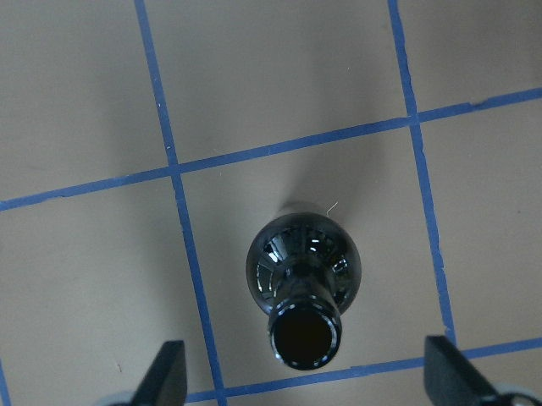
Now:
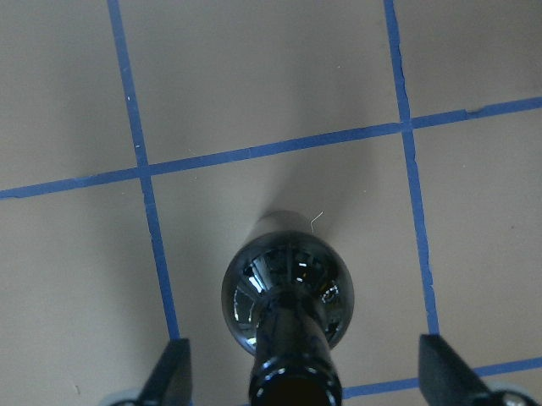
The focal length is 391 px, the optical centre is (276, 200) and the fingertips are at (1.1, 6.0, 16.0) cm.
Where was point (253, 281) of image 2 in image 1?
[272, 255]
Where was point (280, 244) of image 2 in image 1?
[295, 223]
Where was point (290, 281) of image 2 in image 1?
[304, 251]
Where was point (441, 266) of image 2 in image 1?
[451, 250]
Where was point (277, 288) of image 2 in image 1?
[292, 257]
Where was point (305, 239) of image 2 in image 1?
[318, 220]
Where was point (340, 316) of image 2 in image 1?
[348, 286]
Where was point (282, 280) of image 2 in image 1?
[297, 251]
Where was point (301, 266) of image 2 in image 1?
[314, 242]
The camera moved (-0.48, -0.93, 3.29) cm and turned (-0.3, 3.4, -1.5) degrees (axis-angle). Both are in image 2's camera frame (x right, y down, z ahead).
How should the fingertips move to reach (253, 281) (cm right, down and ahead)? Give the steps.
In image 1: (272, 255)
Lens distortion: small
With the camera's turn undone = (272, 255) rotated by (0.3, -3.4, 1.5) degrees = (247, 253)
Parallax in y = 253 − 281 = -28 px
Pixels from centre = 253 − 200 = 53 px
Depth = (focal length × move down − pixels from centre × move ahead) ÷ parallax = (391 × (-0.93) − 53 × 3.29) ÷ (-28) = (-363.63 − 174.37) ÷ (-28) = -538 ÷ (-28) = 19.2 cm
Right of the camera = (x − centre x) × depth ÷ focal length = (253 − 276) × 19.2 ÷ 391 = -1.1 cm
Down from the camera = (y − centre y) × depth ÷ focal length = (281 − 200) × 19.2 ÷ 391 = 4.0 cm
Offset = (right, down, depth) − fingertips = (-1.1, 4.0, 19.2) − (1.1, 6.0, 16.0) = (-2.2, -2.0, 3.2) cm
Between the fingers? no
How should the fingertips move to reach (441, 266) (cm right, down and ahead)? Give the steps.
In image 1: (451, 250)
Lens distortion: small
With the camera's turn undone = (451, 250) rotated by (0.3, -3.4, 1.5) degrees = (422, 251)
Parallax in x = 422 − 441 = -19 px
Pixels from centre = 422 − 276 = 146 px
Depth = (focal length × move right − pixels from centre × move ahead) ÷ parallax = (391 × (-0.48) − 146 × 3.29) ÷ (-19) = (-187.68 − 480.34) ÷ (-19) = -668.02 ÷ (-19) = 35.2 cm
Right of the camera = (x − centre x) × depth ÷ focal length = (441 − 276) × 35.2 ÷ 391 = 14.9 cm
Down from the camera = (y − centre y) × depth ÷ focal length = (266 − 200) × 35.2 ÷ 391 = 5.9 cm
Offset = (right, down, depth) − fingertips = (14.9, 5.9, 35.2) − (1.1, 6.0, 16.0) = (13.8, -0.1, 19.2) cm
Between the fingers? no
